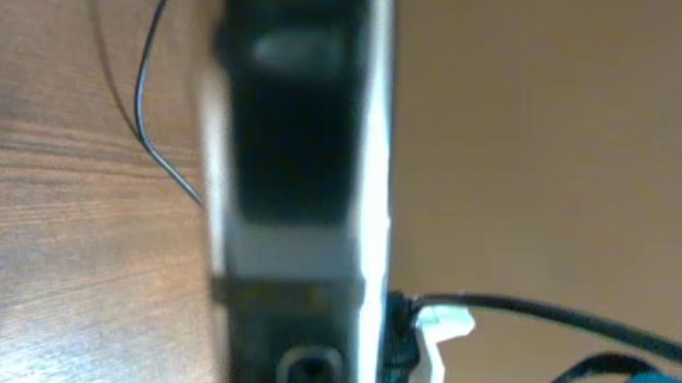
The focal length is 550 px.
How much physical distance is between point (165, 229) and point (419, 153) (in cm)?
54.1

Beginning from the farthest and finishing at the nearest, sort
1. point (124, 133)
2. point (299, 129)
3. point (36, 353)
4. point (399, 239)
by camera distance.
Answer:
point (399, 239) → point (124, 133) → point (36, 353) → point (299, 129)

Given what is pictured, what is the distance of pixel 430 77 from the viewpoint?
89.3cm

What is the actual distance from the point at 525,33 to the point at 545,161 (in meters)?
0.199

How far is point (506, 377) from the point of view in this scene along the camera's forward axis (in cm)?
86.3

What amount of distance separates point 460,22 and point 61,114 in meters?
0.684

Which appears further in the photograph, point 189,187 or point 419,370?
point 189,187

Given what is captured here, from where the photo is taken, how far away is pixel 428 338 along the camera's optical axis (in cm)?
28.6

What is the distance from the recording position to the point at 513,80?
0.847m

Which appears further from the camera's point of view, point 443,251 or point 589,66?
point 443,251

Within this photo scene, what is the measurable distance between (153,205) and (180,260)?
5.6 centimetres

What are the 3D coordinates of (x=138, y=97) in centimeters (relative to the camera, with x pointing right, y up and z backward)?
(-15.5, 7.2, -41.4)

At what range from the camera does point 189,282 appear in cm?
46.2

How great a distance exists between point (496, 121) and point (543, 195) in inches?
5.25

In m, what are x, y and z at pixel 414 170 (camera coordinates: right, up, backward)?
(0.119, 0.035, -0.900)

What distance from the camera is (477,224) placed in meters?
0.869

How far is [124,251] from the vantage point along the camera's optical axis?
1.284ft

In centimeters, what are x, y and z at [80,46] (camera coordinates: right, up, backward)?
(-17.6, 9.8, -36.3)

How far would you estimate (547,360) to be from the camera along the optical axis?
0.842 m

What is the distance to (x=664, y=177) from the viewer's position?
778 mm

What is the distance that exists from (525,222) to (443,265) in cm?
14.2

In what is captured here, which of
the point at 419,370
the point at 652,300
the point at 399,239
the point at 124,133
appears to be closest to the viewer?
the point at 419,370

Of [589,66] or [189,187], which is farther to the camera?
[589,66]
